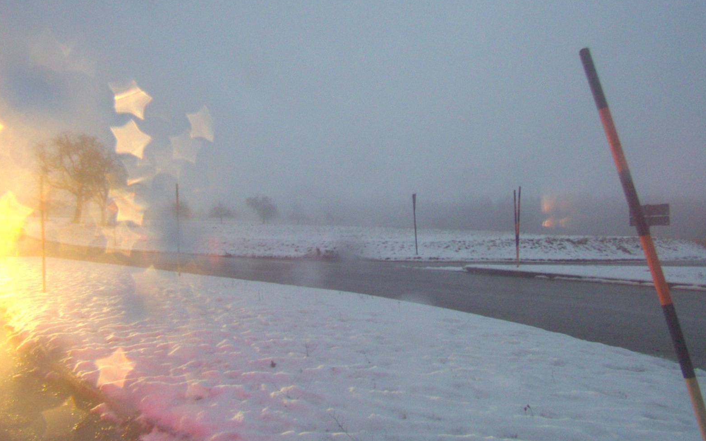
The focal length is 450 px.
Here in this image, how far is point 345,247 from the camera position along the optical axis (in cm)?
2343

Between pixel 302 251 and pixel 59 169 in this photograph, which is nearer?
pixel 302 251

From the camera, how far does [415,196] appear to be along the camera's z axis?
2109 cm

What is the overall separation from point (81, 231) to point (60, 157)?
29.9ft

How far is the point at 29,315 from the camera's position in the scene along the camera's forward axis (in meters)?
6.55

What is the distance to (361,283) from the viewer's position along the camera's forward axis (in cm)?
1100

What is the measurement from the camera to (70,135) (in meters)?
47.0

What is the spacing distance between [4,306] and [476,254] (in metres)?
19.7

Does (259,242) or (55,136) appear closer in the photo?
(259,242)

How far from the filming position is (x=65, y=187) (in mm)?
45285

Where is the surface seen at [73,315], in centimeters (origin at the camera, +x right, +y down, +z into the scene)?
(-466, 154, 731)

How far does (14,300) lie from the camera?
812 centimetres

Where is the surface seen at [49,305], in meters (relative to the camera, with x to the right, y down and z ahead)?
(-5.11, 1.39, 7.38)

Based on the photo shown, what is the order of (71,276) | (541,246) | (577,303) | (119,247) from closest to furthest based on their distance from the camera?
1. (577,303)
2. (71,276)
3. (541,246)
4. (119,247)

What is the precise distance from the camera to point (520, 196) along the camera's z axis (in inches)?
512

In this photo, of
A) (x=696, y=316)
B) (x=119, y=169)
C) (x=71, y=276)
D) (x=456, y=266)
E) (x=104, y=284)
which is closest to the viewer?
(x=696, y=316)

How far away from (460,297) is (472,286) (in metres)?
1.71

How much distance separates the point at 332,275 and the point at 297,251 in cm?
1124

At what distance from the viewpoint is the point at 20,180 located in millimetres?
44415

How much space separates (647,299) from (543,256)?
1576 centimetres

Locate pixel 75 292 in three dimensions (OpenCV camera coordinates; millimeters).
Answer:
(-5411, 1372, 8574)

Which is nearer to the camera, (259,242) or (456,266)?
(456,266)

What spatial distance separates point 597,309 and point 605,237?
2731 centimetres
